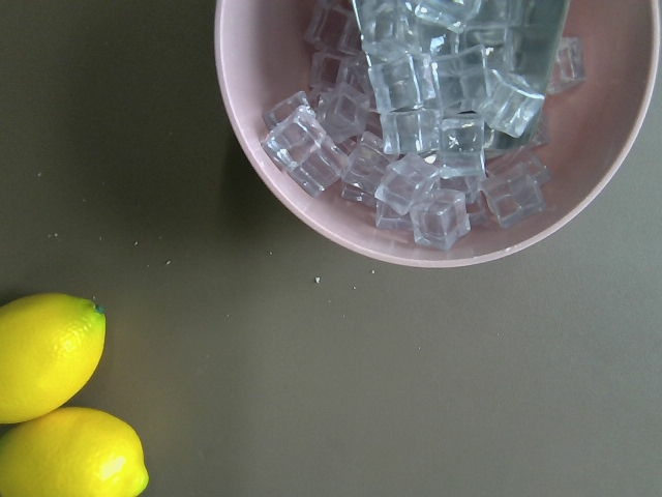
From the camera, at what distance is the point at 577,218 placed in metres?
0.325

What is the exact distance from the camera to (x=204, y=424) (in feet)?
1.075

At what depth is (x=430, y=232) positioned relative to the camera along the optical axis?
0.244m

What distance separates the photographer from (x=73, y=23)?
0.300 meters

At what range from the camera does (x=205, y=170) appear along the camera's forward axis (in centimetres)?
31.2

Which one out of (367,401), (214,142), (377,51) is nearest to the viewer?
(377,51)

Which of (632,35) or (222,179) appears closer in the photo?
(632,35)

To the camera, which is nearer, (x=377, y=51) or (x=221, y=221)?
(x=377, y=51)

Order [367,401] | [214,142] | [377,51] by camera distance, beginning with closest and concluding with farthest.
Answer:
1. [377,51]
2. [214,142]
3. [367,401]

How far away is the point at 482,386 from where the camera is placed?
334 mm

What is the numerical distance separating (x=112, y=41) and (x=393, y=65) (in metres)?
0.190

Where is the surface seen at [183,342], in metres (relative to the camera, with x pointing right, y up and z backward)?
(-0.100, -0.064, -0.322)

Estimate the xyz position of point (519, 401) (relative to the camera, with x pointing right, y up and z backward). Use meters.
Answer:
(0.132, -0.108, -0.336)

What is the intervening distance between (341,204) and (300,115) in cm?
6.0

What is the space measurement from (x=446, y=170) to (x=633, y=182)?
17.4 centimetres

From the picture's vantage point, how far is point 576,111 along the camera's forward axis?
0.261 meters

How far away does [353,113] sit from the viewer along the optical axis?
0.254 metres

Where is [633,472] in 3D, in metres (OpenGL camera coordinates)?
(0.218, -0.163, -0.344)

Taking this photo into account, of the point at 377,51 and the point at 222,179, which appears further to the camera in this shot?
the point at 222,179

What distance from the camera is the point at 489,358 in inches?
13.07

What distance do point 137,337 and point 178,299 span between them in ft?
0.123

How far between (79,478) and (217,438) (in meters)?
0.090

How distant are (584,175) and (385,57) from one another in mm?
114
